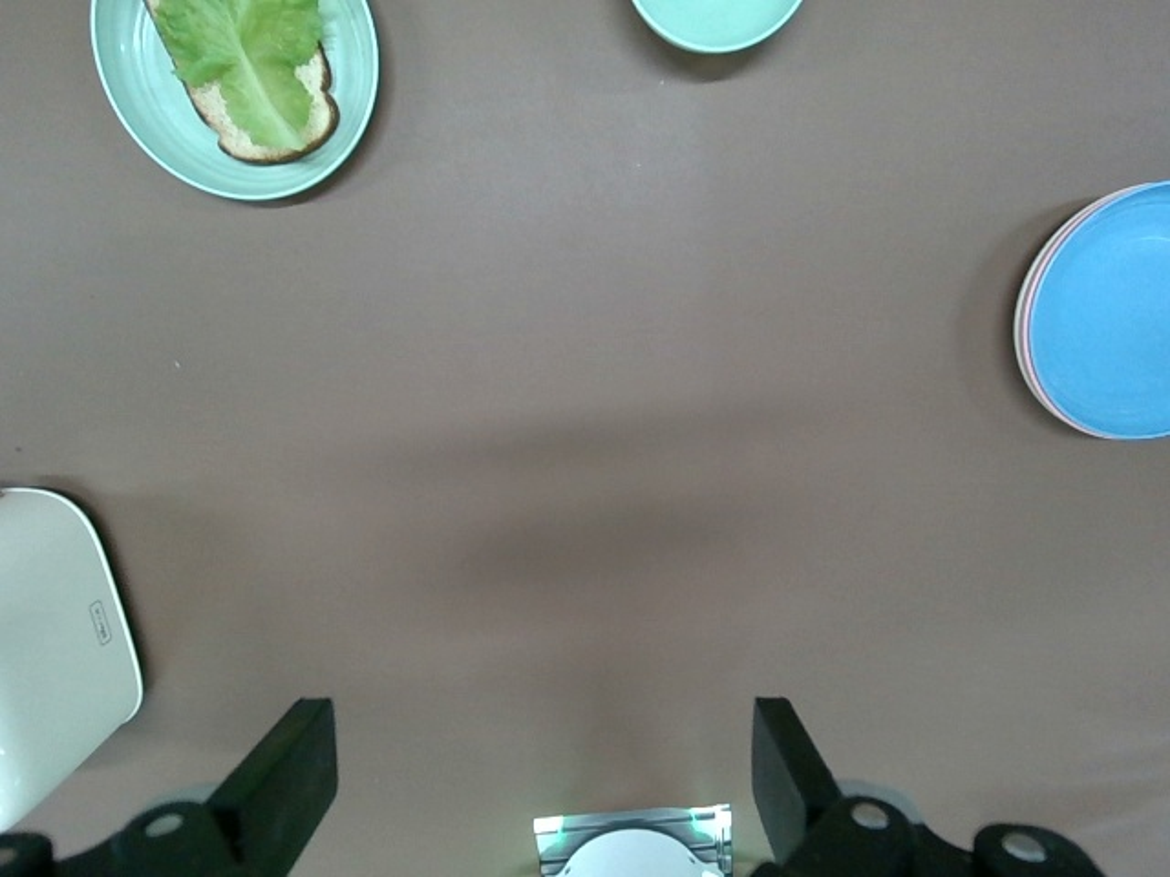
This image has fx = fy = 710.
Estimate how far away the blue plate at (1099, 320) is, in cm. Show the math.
Physical size ≈ 17.9 cm
Edges: (1096, 211), (1096, 433)
Apparent size = 433 − 211 = 222 px
Distance from the camera = focal length × physical size / apparent size = 710 × 17.9 / 222 = 57.2 cm
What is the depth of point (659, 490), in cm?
60.8
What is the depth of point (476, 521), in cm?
61.3
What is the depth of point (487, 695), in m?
0.657
